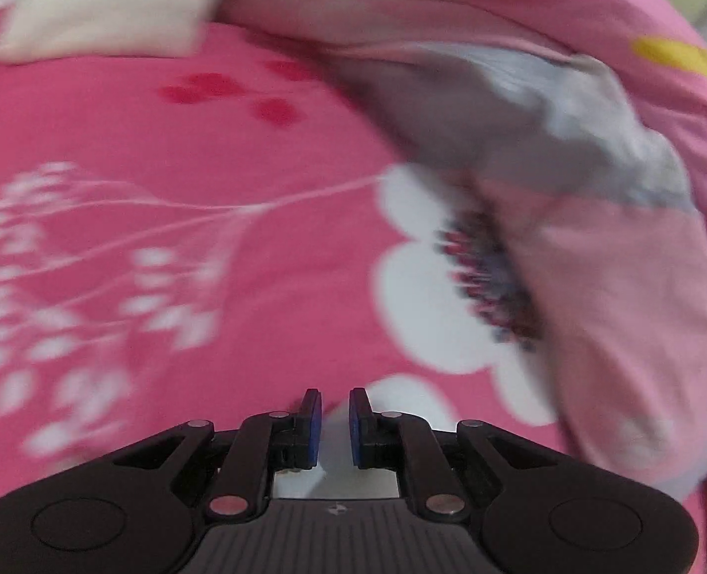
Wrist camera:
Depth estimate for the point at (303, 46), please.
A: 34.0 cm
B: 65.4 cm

A

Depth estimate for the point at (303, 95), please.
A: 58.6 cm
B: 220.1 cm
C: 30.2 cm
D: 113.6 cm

C

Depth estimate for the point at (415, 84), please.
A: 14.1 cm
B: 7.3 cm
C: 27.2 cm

C

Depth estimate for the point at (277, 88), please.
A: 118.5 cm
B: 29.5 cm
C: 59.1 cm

B

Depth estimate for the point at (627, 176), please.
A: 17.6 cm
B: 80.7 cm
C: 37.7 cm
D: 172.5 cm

A

